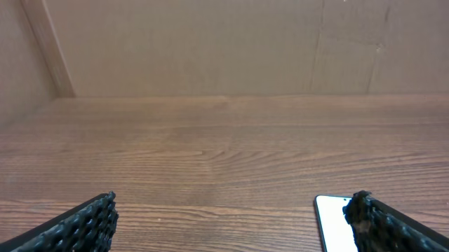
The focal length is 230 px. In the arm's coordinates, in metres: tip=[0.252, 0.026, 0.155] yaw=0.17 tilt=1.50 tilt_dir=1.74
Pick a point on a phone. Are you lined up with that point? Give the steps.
Phone: pixel (344, 240)
Where the gripper would land if it went straight down: below the image
Error right in the image: about 0.046 m
Error up in the image: about -0.013 m (measured parallel to the ground, though from here the point appears above the landing spot)
Image right, in the arm's axes = (cos(yaw), sin(yaw)) = (cos(0.17), sin(0.17)) = (0.986, 0.169)
Image up, in the arm's axes = (-sin(yaw), cos(yaw)) = (-0.169, 0.986)
Move = error right * image right + error up * image up = 0.046 * (0.986, 0.169) + (-0.013) * (-0.169, 0.986) = (0.048, -0.005) m
Goal = tip + move = (0.252, 0.026) + (0.048, -0.005) = (0.300, 0.021) m
Length of the move = sqrt(0.048^2 + (-0.005)^2) = 0.048 m
Lined up (within 0.02 m)? 0.048 >= 0.02, so no
